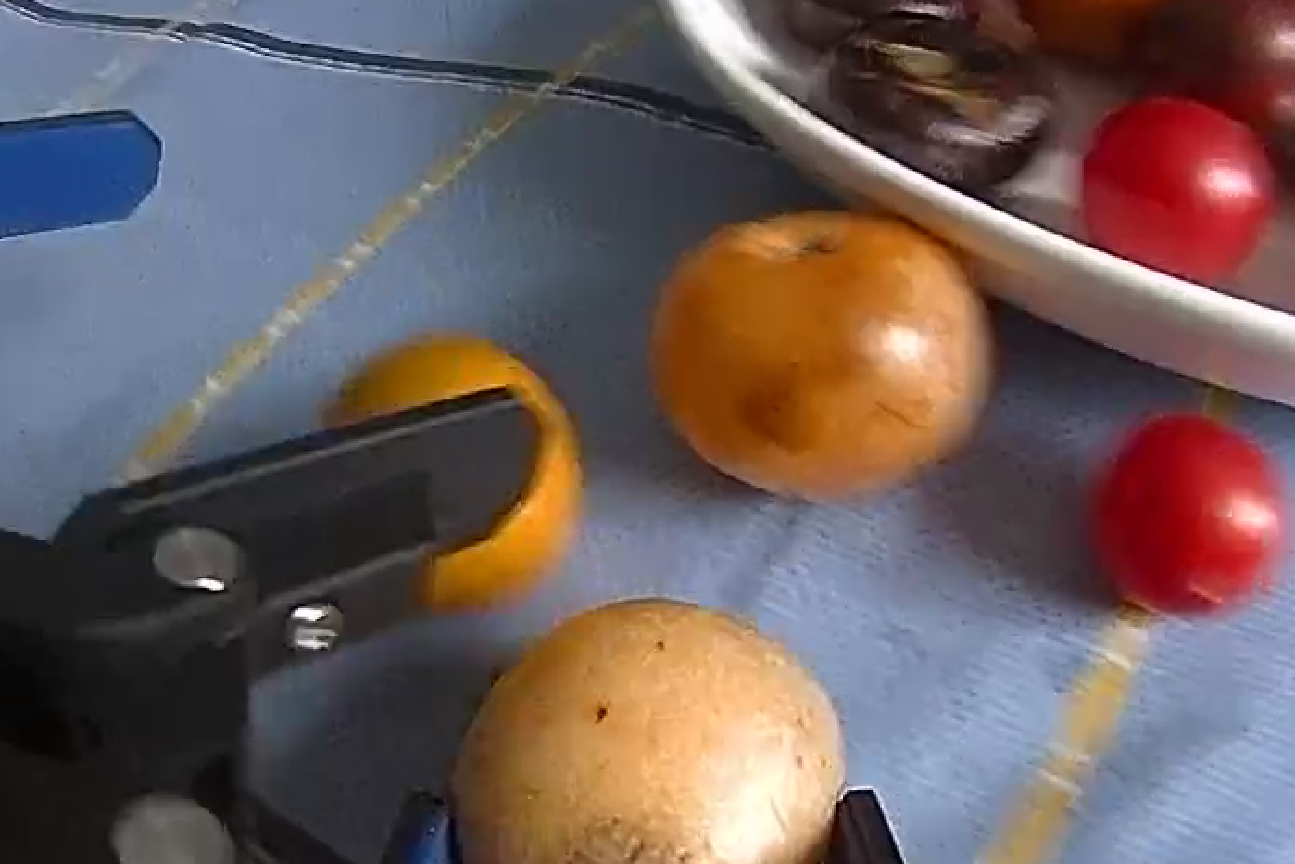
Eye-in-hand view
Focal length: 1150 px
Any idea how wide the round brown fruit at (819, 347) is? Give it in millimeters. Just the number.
45

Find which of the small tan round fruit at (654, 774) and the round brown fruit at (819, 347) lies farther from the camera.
round brown fruit

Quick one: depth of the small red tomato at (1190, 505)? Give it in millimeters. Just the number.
133

